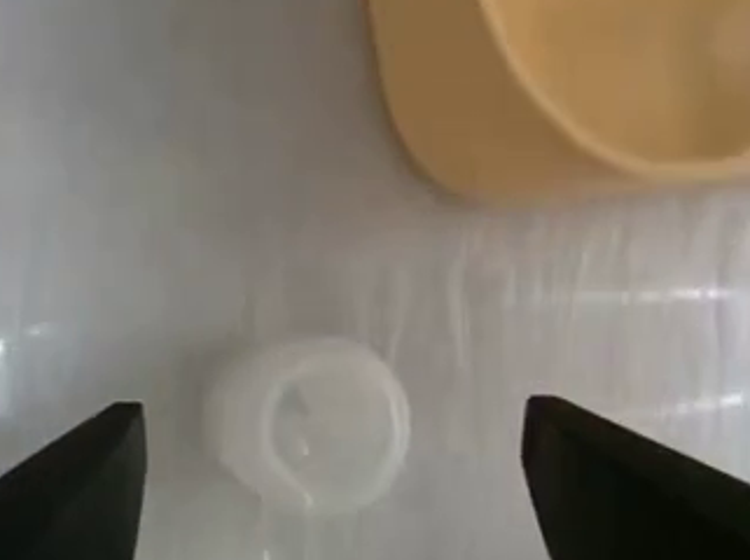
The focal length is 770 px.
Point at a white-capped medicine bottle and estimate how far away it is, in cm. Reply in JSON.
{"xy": [309, 425], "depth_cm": 18.8}
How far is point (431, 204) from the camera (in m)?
0.200
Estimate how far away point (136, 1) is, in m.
0.191
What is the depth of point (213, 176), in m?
0.190
